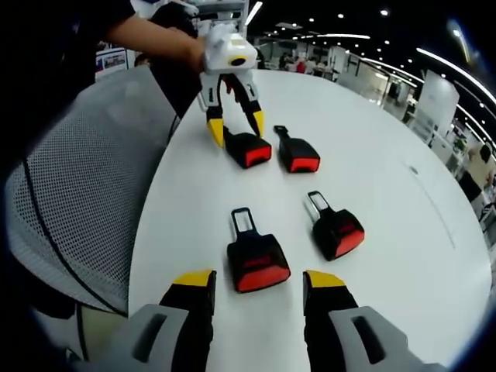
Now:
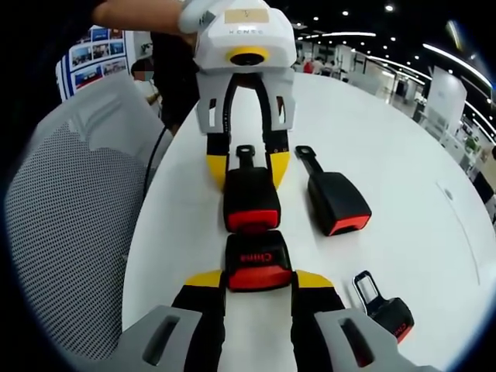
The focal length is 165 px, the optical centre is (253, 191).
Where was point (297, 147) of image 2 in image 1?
[274, 126]
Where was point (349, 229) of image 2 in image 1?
[306, 170]
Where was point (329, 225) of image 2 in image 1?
[289, 163]
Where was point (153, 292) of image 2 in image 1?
[167, 207]
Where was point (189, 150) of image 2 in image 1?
[194, 127]
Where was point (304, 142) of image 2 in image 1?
[280, 123]
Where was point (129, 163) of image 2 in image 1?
[146, 134]
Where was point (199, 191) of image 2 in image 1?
[204, 149]
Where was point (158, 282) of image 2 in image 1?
[172, 200]
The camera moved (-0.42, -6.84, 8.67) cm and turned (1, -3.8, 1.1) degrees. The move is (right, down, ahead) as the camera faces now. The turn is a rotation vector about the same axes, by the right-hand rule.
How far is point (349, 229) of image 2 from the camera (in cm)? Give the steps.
Same point in image 1: (306, 170)
Lens distortion: too large to triangulate
Estimated depth ≈ 14.1 cm
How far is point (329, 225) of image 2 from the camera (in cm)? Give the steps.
Same point in image 1: (289, 163)
Lens distortion: too large to triangulate
Estimated depth ≈ 13.7 cm
